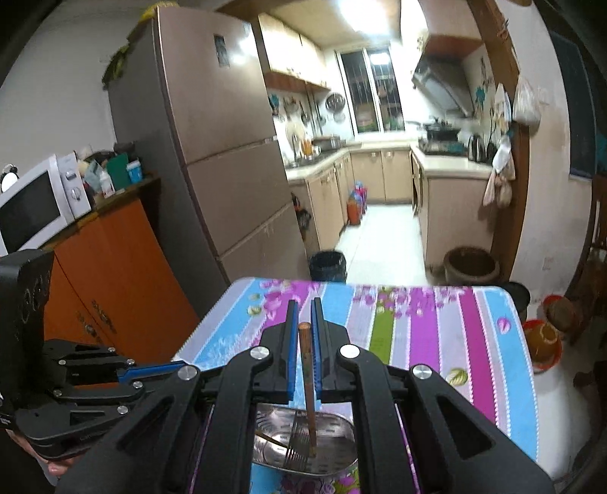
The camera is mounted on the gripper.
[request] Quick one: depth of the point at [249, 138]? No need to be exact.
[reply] 89 centimetres
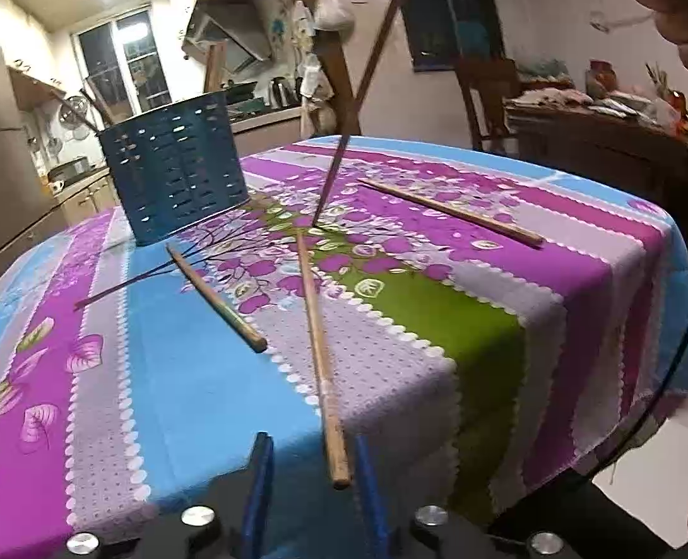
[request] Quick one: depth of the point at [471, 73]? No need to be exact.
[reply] 181 centimetres
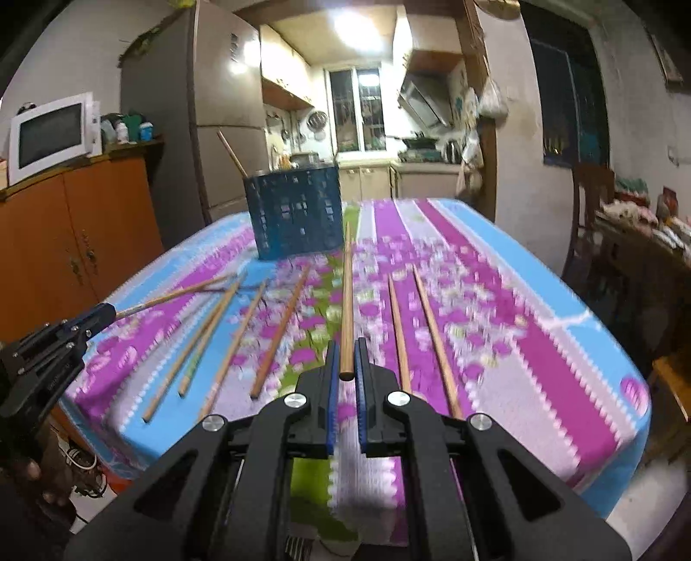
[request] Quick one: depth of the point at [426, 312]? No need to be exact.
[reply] 26 centimetres
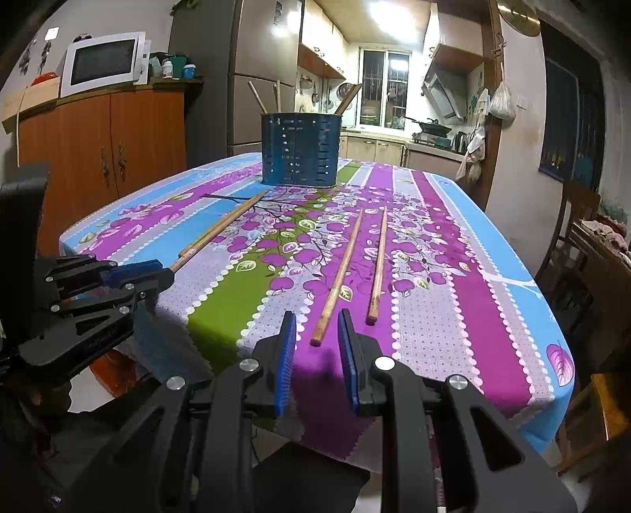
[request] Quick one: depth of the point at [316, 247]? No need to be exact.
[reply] 25 centimetres
